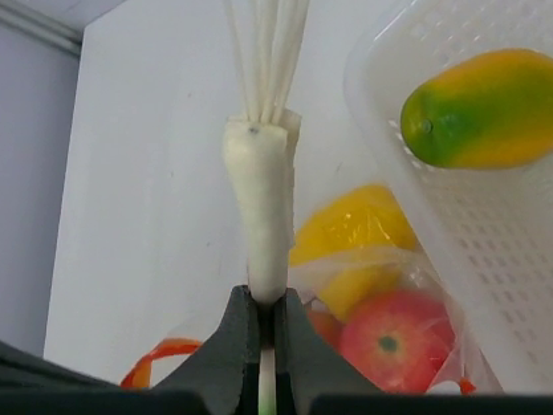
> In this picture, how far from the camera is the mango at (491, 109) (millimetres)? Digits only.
263
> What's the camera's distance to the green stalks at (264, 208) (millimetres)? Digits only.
109
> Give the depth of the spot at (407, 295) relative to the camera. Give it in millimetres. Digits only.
312
